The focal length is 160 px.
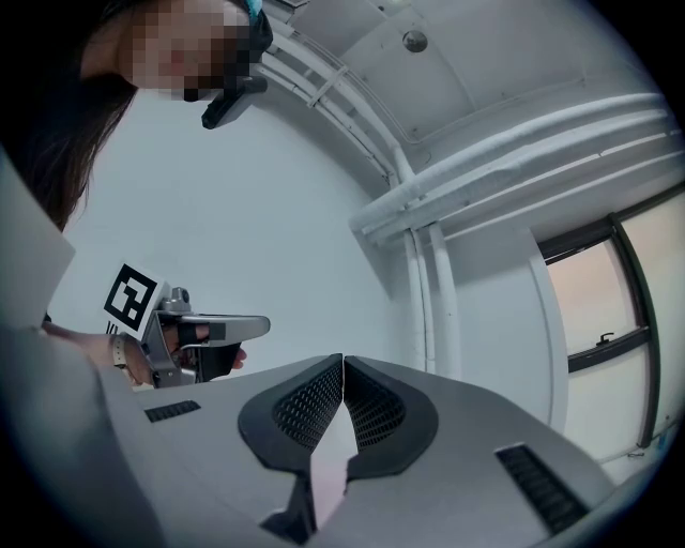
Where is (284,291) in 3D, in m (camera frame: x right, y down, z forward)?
(-0.272, 0.082, 0.706)

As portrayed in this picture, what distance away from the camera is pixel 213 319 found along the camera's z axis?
140mm

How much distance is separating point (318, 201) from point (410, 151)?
135.3 centimetres

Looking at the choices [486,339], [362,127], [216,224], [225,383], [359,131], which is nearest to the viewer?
[225,383]

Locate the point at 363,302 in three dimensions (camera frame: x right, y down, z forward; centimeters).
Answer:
(13.1, 19.3, 106.9)

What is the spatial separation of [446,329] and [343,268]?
2.299ft

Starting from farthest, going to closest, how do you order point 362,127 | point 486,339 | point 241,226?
point 362,127 → point 486,339 → point 241,226

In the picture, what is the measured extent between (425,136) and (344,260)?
165.3 cm

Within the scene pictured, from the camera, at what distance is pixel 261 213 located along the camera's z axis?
71.3 cm

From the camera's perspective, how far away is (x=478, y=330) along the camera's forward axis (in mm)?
784

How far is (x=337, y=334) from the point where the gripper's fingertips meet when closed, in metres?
0.800

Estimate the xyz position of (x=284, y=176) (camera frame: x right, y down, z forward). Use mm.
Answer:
(-363, -595, 861)

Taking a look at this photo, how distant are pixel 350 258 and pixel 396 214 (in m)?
0.475

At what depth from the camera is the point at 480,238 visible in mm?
933

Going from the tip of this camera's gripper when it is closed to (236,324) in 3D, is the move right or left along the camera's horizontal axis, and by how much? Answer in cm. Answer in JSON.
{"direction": "left", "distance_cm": 11.4}

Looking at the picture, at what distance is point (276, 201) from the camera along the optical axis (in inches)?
31.04

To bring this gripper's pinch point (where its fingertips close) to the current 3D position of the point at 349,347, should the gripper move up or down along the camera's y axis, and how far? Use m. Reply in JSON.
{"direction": "down", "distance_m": 0.375}

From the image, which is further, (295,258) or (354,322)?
(354,322)

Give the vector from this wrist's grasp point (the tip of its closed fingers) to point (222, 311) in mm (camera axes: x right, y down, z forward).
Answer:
(-443, 88, 398)

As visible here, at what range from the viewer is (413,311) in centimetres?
93.2

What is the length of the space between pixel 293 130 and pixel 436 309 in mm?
1768

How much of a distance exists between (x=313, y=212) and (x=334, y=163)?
710 millimetres

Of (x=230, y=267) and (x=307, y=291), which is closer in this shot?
(x=230, y=267)

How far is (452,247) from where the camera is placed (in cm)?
107.7

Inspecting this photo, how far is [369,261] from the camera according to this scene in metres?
1.248

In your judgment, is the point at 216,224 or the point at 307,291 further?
the point at 307,291

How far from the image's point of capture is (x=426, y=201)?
949 mm
